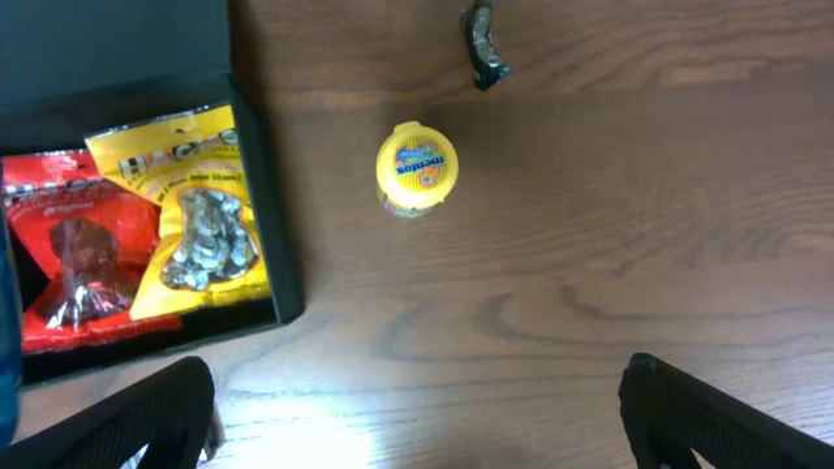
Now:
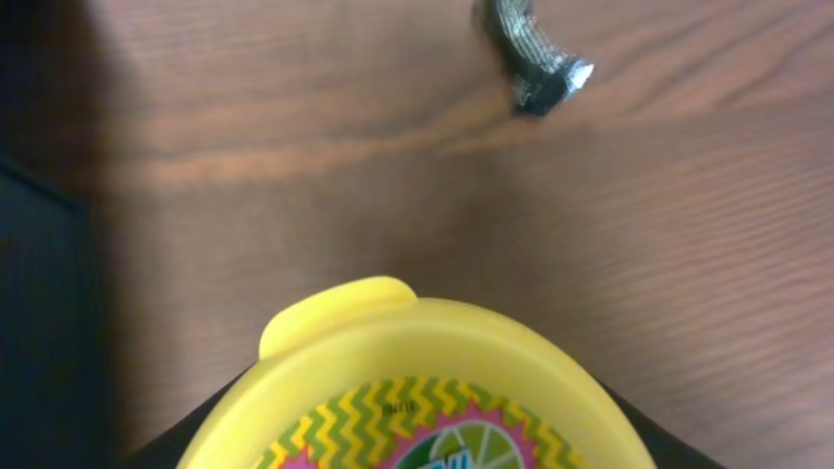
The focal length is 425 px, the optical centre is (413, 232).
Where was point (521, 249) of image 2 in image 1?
[467, 155]
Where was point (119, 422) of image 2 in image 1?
[285, 214]
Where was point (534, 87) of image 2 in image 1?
[483, 75]
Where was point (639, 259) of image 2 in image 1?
[521, 165]
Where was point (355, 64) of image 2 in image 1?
[393, 45]
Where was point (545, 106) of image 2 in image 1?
[489, 84]
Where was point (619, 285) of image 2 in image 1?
[509, 176]
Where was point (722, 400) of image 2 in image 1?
[542, 228]
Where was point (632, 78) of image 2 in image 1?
[540, 69]
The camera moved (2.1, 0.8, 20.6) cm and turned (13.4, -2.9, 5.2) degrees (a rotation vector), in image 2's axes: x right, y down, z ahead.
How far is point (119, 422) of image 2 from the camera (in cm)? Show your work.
Match in image 1: (285, 214)
Lens distortion: small
Without the rotation = (285, 214) rotated by (-13.4, 2.9, -5.2) degrees = (309, 325)
Shift in x = 309 - 119 = 190 px
Pixels from centre = 309 - 413 = -104 px
Depth = (focal length * move right - pixels from centre * move ahead) / shift = (425 * 2.1 - (-104) * 20.6) / 190 = (892.5 - (-2142.4)) / 190 = 3034.9 / 190 = 16.0 cm
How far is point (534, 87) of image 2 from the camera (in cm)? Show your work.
Match in image 1: (483, 75)
Lens distortion: small
Without the rotation = (483, 75) rotated by (-13.4, 2.9, -5.2) degrees = (491, 174)
Shift in y = 174 - 87 = 87 px
Pixels from centre = 174 - 232 = -58 px
Depth = (focal length * move down - pixels from centre * move ahead) / shift = (425 * 0.8 - (-58) * 20.6) / 87 = (340 - (-1194.8)) / 87 = 1534.8 / 87 = 17.6 cm
